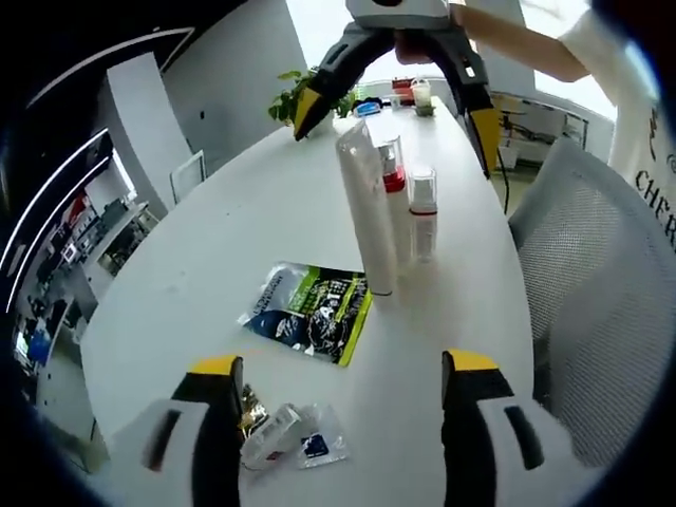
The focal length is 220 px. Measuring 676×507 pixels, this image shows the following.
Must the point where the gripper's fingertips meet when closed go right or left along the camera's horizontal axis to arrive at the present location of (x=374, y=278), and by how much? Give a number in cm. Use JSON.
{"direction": "right", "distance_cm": 3.1}

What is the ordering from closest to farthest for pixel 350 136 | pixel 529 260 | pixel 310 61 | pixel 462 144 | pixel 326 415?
pixel 350 136 → pixel 326 415 → pixel 529 260 → pixel 462 144 → pixel 310 61

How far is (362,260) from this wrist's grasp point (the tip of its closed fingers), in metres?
0.081

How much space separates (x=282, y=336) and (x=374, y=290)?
12.2cm

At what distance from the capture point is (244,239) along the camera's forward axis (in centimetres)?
41.6

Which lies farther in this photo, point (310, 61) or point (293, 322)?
point (310, 61)

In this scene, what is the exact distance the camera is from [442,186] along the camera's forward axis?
38.7 cm

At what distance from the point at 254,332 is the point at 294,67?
8.654ft

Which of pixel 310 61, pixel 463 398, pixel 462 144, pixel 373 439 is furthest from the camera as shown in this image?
pixel 310 61

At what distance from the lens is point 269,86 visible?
76.50 inches

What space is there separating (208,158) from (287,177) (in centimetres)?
312.3

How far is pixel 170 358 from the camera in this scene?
0.802ft

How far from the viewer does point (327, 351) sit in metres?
0.220

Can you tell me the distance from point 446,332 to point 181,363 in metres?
0.358

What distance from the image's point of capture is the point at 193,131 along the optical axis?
2.394 m

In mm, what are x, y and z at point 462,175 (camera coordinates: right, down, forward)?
(250, -161, 400)

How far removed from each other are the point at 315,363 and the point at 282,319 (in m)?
0.073

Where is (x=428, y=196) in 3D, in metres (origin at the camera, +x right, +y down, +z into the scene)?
(0.083, -0.054, 0.201)

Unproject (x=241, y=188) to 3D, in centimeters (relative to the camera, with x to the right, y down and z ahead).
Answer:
(-32.7, -20.7, 64.6)

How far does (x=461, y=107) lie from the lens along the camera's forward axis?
12.1 cm

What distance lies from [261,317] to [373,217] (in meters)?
0.206

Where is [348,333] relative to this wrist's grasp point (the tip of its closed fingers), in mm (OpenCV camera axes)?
(8, 36, 105)

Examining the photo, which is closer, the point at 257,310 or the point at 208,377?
the point at 208,377

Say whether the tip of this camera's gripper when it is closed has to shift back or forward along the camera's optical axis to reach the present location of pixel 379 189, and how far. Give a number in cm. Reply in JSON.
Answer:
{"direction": "forward", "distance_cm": 3.2}

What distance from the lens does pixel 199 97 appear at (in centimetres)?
201.1

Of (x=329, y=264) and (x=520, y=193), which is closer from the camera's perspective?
(x=329, y=264)

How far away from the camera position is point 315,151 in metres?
0.715
